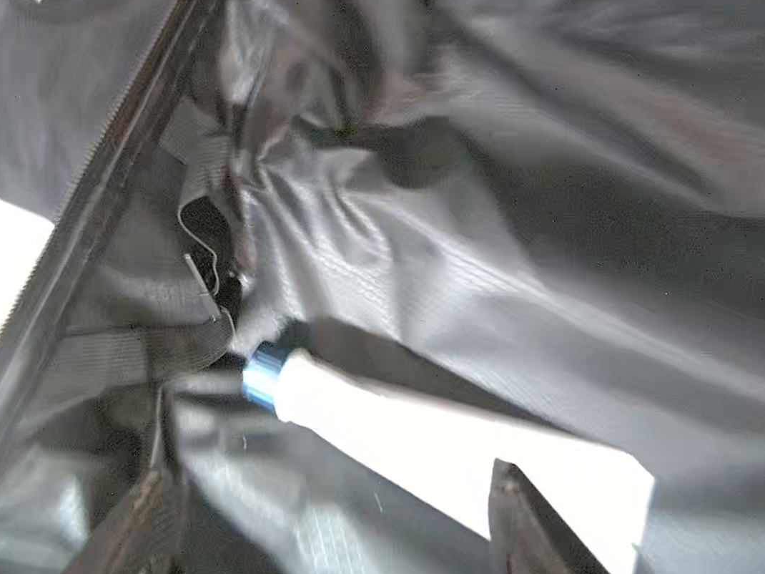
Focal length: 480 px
required lateral move for the blue cap at (265,374):
left
the blue cap at (265,374) camera distance:
221 millimeters
